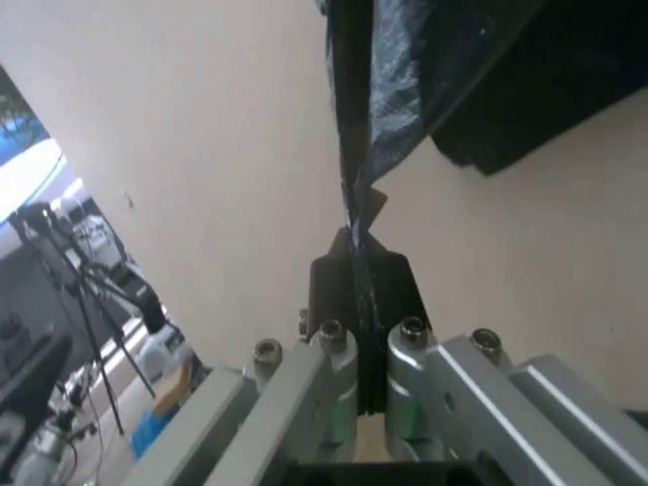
Measured from the camera, the spot at (270, 401) is 2.8 inches away.
For the spot at (410, 174) versus the spot at (490, 166), the deeper object is the spot at (410, 174).
The direct distance between the spot at (270, 401) and the spot at (490, 166) works out to 15.8 inches.
